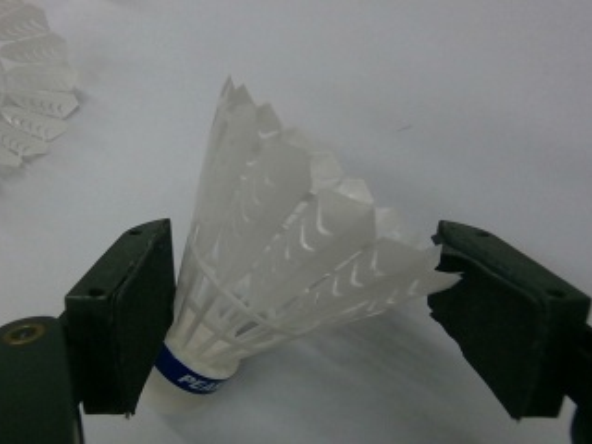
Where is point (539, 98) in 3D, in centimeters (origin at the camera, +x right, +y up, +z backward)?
(9.2, 4.7, -15.9)

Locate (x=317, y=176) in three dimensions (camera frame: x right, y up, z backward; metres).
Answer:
(0.004, 0.008, -0.072)

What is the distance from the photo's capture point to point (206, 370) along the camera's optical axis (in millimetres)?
81

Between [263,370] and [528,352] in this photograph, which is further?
[263,370]

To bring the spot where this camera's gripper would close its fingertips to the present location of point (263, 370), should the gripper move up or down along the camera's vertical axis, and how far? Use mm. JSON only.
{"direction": "down", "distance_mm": 36}

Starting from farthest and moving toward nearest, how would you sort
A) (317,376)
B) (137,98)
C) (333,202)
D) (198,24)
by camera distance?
(198,24), (137,98), (317,376), (333,202)

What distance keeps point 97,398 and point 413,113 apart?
0.459ft

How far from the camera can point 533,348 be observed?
0.07m

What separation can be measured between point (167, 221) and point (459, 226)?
0.07 metres

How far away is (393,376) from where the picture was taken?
112mm

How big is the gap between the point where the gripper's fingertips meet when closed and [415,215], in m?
0.05

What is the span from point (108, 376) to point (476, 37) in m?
0.19

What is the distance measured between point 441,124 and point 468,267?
3.39 inches

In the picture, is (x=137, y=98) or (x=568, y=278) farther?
(x=137, y=98)

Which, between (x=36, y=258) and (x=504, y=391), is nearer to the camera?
(x=504, y=391)

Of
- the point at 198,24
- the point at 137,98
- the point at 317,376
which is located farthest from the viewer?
the point at 198,24

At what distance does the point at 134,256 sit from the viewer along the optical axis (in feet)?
0.25

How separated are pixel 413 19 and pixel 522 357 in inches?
6.28

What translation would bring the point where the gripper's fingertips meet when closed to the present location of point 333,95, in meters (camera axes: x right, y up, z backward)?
(0.014, 0.057, -0.050)

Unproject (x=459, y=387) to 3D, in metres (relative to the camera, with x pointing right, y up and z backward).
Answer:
(0.044, -0.045, -0.111)

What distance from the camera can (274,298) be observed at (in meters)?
0.07

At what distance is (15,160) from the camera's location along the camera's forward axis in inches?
5.89

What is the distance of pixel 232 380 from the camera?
112 millimetres

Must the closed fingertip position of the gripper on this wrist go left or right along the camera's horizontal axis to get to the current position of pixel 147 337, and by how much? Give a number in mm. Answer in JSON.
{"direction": "left", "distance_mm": 29}

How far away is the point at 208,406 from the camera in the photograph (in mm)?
109

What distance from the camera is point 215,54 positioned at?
17.6 centimetres

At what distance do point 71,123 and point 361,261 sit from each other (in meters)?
0.14
